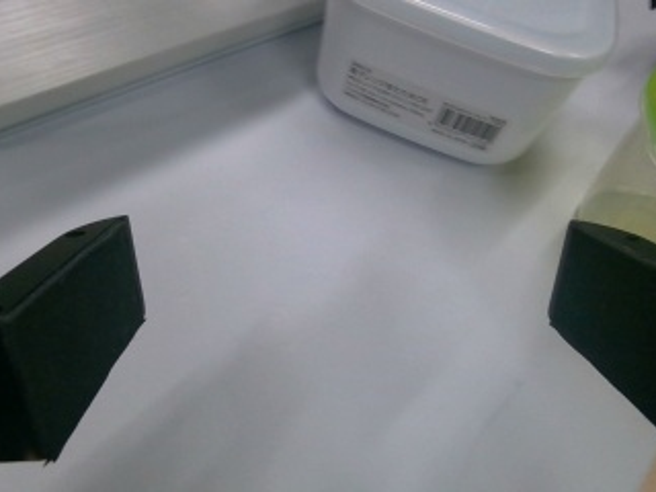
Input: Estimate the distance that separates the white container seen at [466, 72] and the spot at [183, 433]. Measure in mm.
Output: They're about 158 mm apart.
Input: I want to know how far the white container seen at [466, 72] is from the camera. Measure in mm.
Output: 170 mm, roughly.
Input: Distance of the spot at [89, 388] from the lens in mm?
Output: About 74 mm from the camera.
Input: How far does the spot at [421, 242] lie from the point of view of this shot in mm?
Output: The depth is 180 mm.
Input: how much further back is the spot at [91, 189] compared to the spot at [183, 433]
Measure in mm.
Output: by 38 mm
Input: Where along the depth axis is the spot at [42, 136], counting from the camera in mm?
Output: Somewhere near 171 mm.
